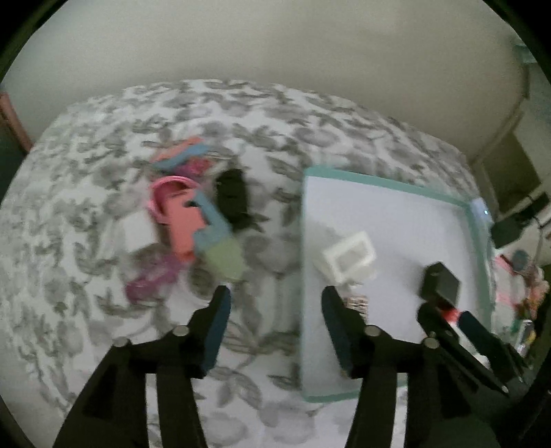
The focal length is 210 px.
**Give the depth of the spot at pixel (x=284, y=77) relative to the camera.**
It's 14.5 inches away.

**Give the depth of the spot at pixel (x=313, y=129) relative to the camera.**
It's 11.8 inches away.

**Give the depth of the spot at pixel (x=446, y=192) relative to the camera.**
It's 11.2 inches away.

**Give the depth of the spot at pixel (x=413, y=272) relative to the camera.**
It's 8.5 inches away.

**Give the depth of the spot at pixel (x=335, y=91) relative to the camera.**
It's 14.9 inches away.

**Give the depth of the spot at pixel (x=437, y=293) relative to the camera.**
It's 7.0 inches away.

